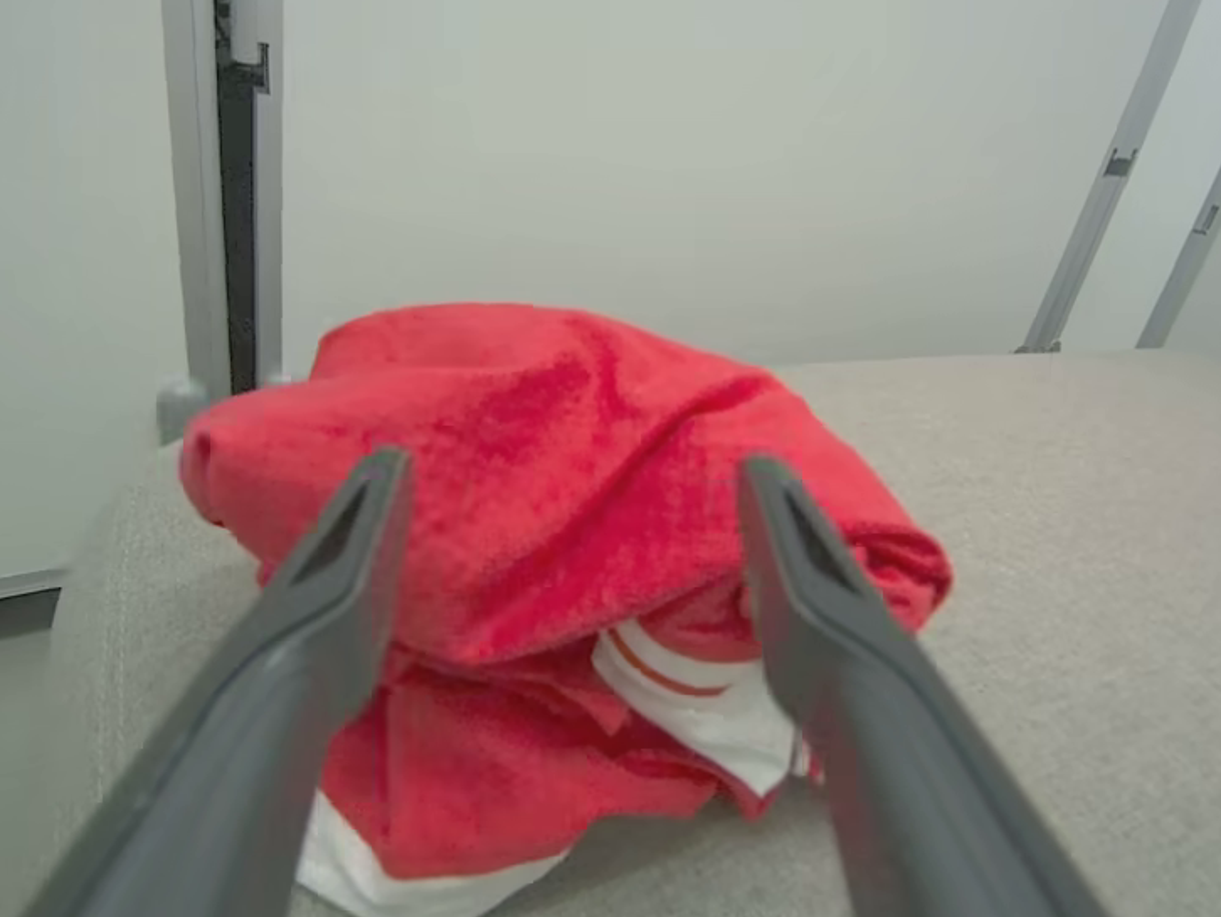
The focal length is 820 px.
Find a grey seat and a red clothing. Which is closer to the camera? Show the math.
Grey seat: at (1191, 589), depth: about 36.7 cm
Red clothing: at (554, 387), depth: about 18.9 cm
Depths: 18.9 < 36.7
Answer: red clothing
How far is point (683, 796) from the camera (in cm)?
19.9
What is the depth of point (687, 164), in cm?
80.7
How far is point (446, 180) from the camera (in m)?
0.696
